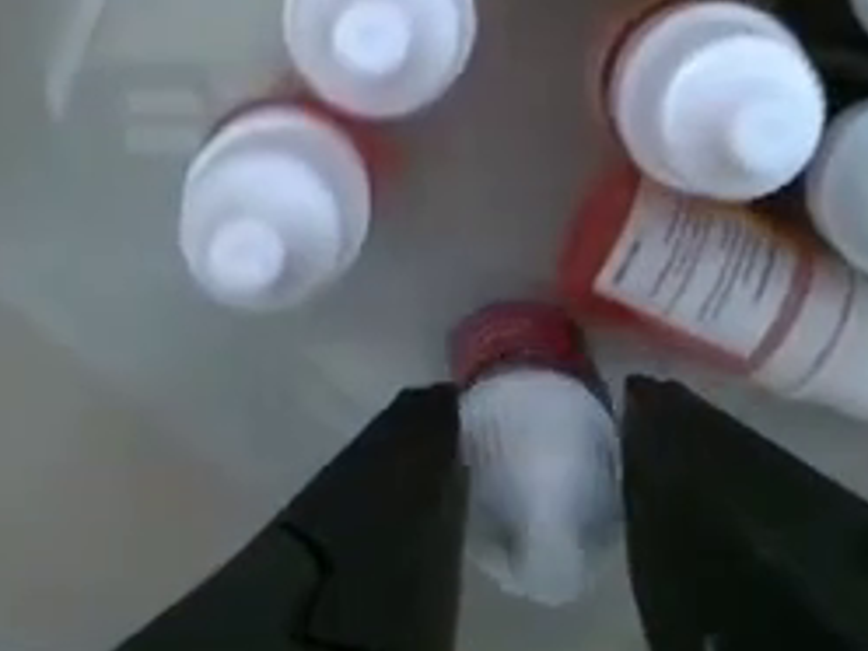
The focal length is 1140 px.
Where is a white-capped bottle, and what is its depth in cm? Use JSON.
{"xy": [383, 5], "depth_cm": 9.7}
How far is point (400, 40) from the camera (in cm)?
9.7
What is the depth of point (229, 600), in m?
0.064
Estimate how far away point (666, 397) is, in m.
0.100
